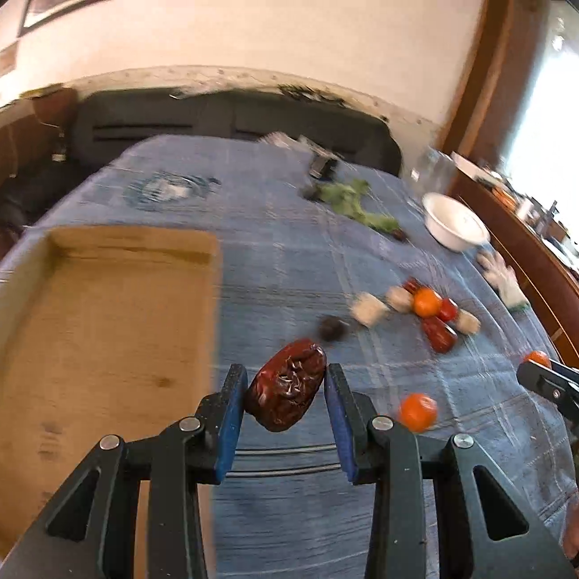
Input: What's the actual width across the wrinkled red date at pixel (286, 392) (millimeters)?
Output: 25 mm, roughly.
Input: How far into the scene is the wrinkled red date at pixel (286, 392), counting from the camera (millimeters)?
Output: 101 mm, roughly.
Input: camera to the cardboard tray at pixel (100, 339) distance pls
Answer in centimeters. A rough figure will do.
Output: About 18 cm from the camera.
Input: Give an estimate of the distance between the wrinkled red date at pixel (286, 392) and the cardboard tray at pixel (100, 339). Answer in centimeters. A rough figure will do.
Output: The distance is about 17 cm.
